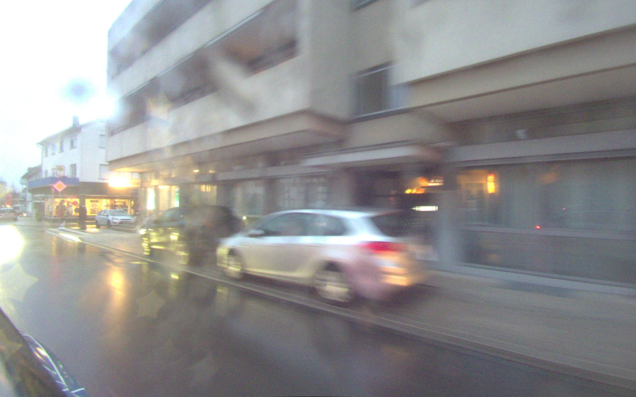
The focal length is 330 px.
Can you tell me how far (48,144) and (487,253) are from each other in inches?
2099

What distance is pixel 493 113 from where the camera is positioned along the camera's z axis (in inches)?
256

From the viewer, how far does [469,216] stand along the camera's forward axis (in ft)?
23.1

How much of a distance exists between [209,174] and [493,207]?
11.6 meters

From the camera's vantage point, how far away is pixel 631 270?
17.1 feet

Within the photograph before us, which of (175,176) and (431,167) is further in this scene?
(175,176)

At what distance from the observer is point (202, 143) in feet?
37.0

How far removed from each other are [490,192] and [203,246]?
6722 millimetres

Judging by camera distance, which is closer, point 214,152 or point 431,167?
point 431,167

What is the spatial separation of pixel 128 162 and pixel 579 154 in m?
17.4

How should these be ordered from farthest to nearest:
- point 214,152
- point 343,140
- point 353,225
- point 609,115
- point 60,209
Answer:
1. point 60,209
2. point 214,152
3. point 343,140
4. point 609,115
5. point 353,225

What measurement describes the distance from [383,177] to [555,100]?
4.13m

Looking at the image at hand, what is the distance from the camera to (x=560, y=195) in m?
5.91

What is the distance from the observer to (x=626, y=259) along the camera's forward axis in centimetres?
528

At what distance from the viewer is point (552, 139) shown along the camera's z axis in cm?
570

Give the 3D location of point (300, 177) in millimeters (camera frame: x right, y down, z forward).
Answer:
(-391, -598, 10274)

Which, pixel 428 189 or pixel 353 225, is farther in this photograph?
pixel 428 189

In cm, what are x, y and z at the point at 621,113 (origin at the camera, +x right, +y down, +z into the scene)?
(515, -135, 552)

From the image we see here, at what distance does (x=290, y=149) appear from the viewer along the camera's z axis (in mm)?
10671

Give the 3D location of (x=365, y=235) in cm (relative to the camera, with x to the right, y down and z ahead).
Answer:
(78, 54, 487)

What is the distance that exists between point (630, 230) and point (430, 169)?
365cm

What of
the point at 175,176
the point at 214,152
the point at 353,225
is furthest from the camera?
the point at 175,176

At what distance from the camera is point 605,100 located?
5.44 m
